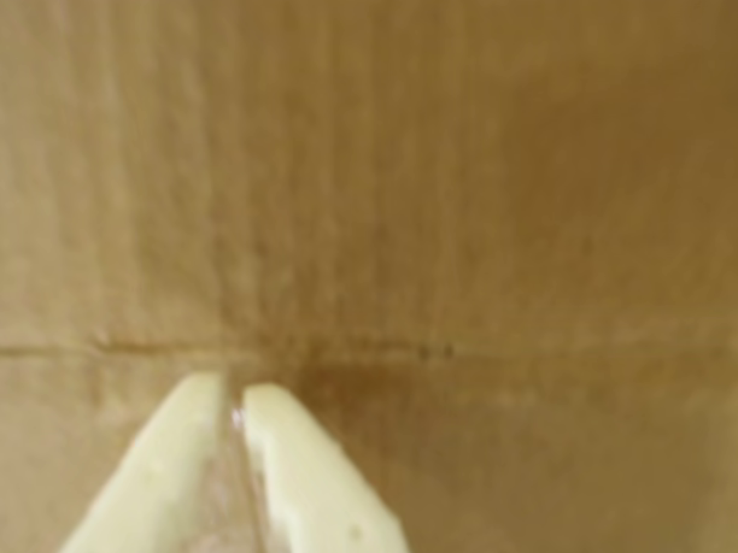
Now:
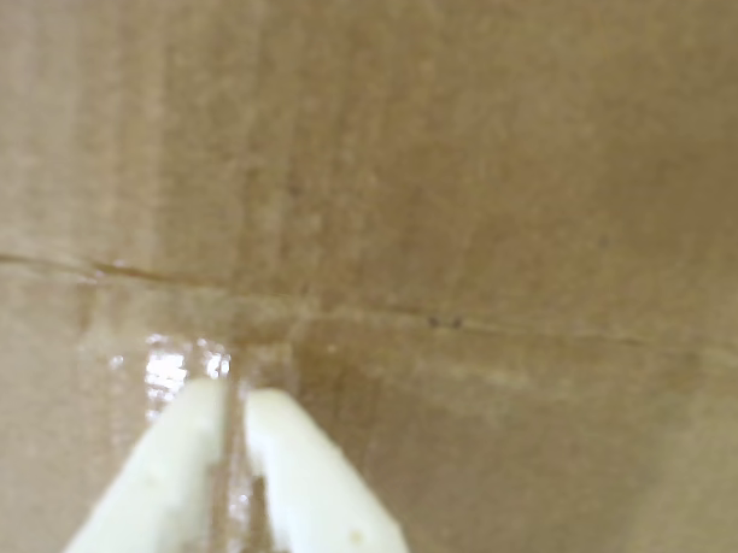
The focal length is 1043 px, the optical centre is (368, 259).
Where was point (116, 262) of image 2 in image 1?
[115, 340]
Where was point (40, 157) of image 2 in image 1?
[27, 257]
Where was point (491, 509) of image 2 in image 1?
[521, 518]
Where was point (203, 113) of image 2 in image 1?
[161, 194]
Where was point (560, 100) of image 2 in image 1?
[504, 122]
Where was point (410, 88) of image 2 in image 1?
[351, 137]
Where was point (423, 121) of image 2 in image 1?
[371, 165]
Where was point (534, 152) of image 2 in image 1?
[489, 176]
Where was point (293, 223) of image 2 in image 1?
[268, 281]
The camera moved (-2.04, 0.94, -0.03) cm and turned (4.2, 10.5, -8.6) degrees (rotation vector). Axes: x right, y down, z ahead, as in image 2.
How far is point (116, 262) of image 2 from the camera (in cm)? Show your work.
In image 1: (115, 340)
Lens distortion: small
Without the rotation = (115, 340) rotated by (-4.2, -10.5, 8.6) degrees = (-118, 369)
Parallax in x = -118 − 116 = -234 px
Pixels from centre = -118 − 368 = -486 px
Depth = (focal length × move right − pixels from centre × move ahead) / parallax = (1043 × (-2.04) − (-486) × (-0.03)) / (-234) = (-2127.72 − 14.58) / (-234) = -2142.3 / (-234) = 9.2 cm
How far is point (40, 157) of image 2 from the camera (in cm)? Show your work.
In image 1: (27, 257)
Lens distortion: small
Without the rotation = (27, 257) rotated by (-4.2, -10.5, 8.6) degrees = (-202, 266)
Parallax in x = -202 − 40 = -242 px
Pixels from centre = -202 − 368 = -570 px
Depth = (focal length × move right − pixels from centre × move ahead) / parallax = (1043 × (-2.04) − (-570) × (-0.03)) / (-242) = (-2127.72 − 17.1) / (-242) = -2144.82 / (-242) = 8.9 cm
